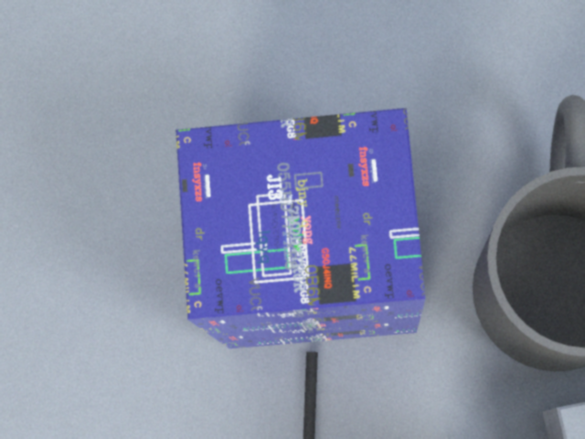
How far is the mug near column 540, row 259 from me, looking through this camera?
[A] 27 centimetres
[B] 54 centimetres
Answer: B
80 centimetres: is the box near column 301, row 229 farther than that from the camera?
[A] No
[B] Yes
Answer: A
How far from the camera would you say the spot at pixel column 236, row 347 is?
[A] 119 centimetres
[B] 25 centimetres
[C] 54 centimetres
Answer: C
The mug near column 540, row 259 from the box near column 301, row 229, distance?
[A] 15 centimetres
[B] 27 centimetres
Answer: A
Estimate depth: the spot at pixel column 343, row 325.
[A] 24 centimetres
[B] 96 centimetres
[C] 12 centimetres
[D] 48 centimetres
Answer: D
